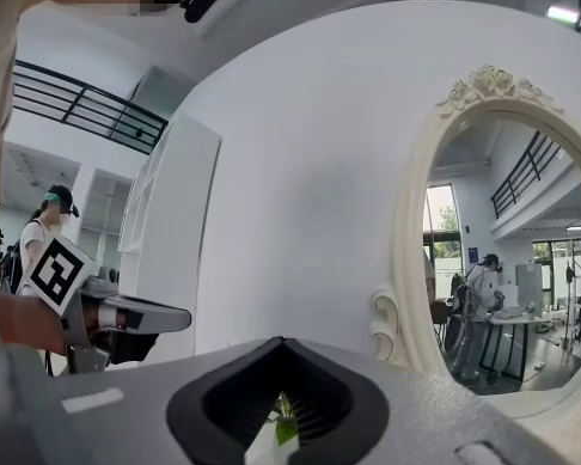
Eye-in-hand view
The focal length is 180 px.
Would you say point (183, 216) is behind point (368, 256), depth-wise, from the camera's view?
yes
Distance from point (279, 222) to point (368, 256)?
The distance is about 25.6 cm.
Tell me the distance from the camera to point (159, 111).
Somewhere near 250.1 cm.
